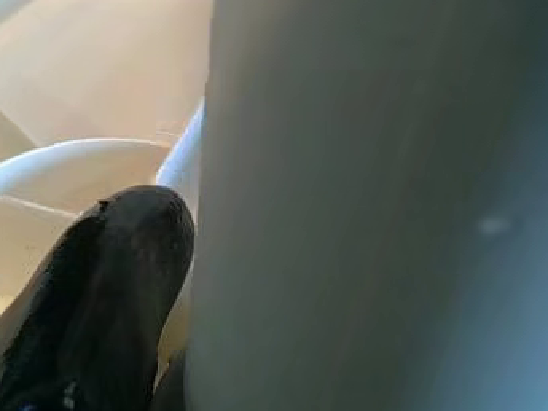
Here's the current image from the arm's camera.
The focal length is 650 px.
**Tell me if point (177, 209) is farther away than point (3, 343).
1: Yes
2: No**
1

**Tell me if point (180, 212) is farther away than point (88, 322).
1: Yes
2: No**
1

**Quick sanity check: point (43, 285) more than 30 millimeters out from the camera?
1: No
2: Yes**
2

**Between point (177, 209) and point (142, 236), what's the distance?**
14 millimeters.

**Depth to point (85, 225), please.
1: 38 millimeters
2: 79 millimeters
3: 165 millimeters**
2

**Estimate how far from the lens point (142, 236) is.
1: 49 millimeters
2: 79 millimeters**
2

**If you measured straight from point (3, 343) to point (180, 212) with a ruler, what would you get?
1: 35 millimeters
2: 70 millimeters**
1

